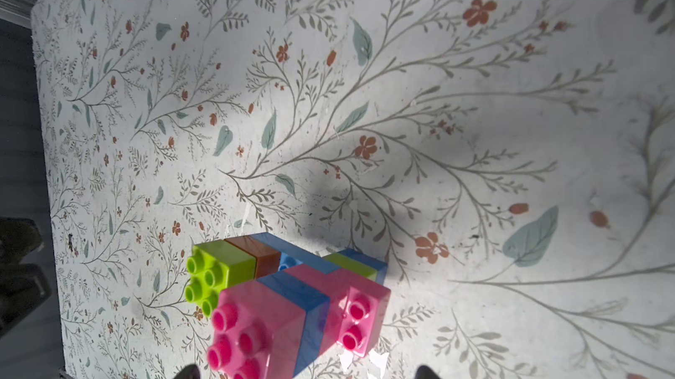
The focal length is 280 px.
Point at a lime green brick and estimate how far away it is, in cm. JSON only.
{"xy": [219, 264], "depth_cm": 14.9}
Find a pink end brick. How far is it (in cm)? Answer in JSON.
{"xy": [258, 323], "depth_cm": 10.7}
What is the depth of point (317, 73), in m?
0.213
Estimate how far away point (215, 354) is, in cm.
11.5
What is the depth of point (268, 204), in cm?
24.9
